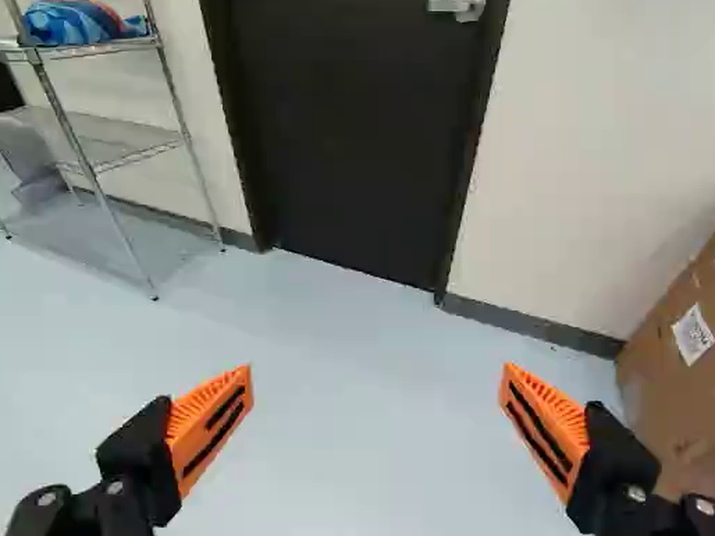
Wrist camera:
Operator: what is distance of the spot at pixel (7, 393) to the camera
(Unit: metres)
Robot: 1.030 m
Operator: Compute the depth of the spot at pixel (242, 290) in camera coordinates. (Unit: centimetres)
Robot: 144.1 cm
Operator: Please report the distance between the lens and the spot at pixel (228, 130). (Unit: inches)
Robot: 53.4 in
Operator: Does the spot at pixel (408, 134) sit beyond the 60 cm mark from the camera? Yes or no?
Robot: yes
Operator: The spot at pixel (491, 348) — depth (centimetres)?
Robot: 119.1 cm
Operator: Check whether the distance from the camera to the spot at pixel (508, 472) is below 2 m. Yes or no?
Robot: yes
